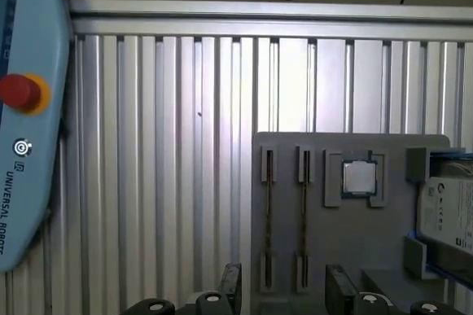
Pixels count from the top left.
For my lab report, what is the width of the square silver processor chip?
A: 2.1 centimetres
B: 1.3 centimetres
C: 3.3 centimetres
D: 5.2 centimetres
C
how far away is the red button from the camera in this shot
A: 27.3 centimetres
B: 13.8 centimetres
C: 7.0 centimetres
A
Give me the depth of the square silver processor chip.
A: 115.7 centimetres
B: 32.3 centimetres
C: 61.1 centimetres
B
